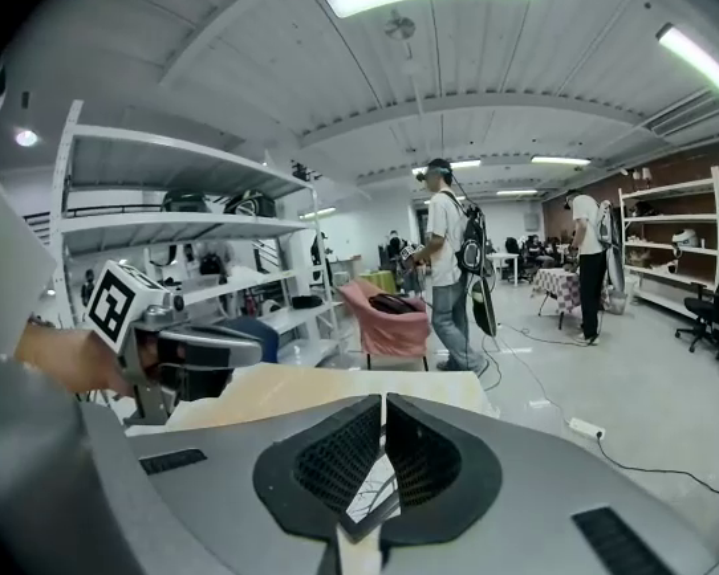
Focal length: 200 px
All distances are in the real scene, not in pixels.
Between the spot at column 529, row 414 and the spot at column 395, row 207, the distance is 4.87 m.
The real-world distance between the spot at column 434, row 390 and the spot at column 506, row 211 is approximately 6.16 m.
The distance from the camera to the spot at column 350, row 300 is 1.50 m.
